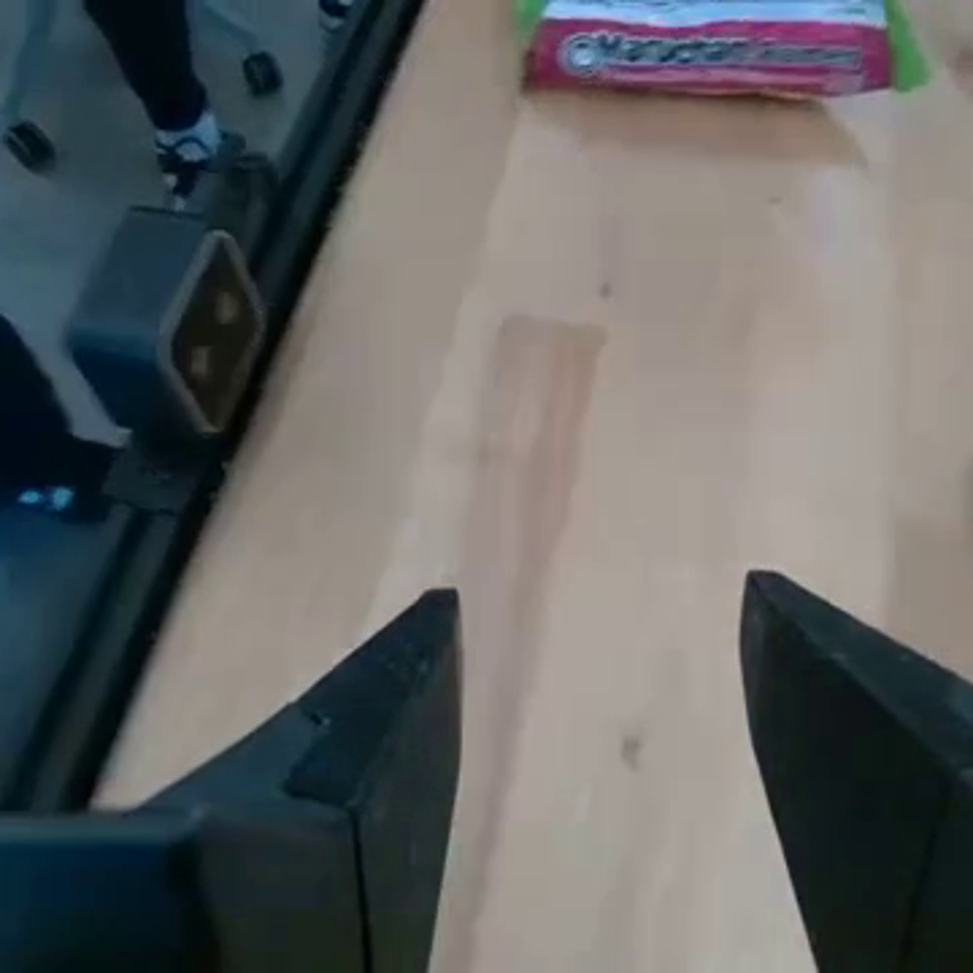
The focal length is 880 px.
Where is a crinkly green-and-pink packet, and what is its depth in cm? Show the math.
Location: (790, 50)
Edges: (525, 48), (917, 48)
Apparent span = 917 - 525 = 392 px
Real span: about 15.3 cm
Depth = focal length * real span / apparent span = 880 * 15.3 / 392 = 34.3 cm
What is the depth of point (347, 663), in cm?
8.3
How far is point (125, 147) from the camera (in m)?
1.265
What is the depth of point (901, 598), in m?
0.246
